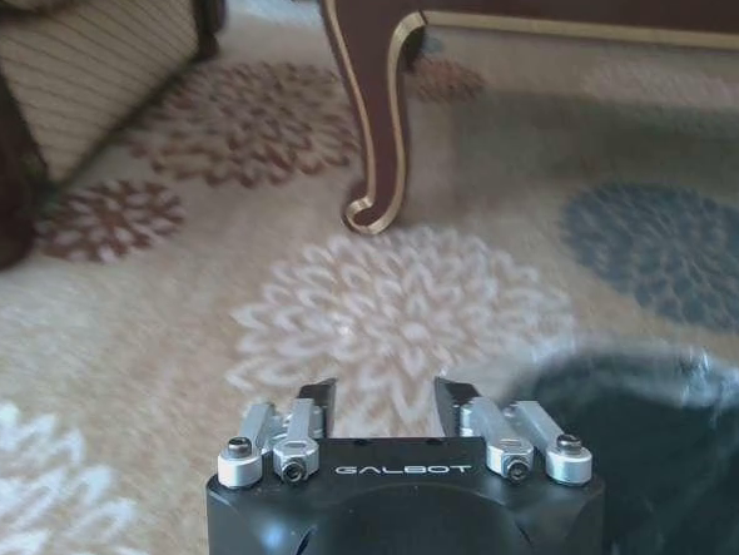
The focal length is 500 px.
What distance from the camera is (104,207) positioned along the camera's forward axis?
2.551 ft

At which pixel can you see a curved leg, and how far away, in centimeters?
(378, 113), 63.3 centimeters

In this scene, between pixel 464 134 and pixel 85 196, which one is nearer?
pixel 85 196

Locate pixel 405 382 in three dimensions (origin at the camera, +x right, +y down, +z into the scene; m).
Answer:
(0.040, 0.120, 0.562)

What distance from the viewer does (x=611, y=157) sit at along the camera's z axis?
0.99m

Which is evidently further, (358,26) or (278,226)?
(278,226)

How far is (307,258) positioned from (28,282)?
1.228ft

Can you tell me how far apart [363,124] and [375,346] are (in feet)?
0.95

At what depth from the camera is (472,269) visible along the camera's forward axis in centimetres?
71.0

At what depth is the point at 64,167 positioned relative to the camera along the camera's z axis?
74.8 cm

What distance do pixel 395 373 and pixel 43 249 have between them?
53.5cm

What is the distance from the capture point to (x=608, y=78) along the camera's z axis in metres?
1.32

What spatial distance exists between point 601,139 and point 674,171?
0.512 ft

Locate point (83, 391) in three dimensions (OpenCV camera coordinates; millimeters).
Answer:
(-313, 125, 529)

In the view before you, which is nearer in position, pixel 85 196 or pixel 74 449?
pixel 74 449

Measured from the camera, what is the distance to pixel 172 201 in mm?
799

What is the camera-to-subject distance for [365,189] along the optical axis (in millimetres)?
719

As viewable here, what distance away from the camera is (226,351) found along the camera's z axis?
58.1cm
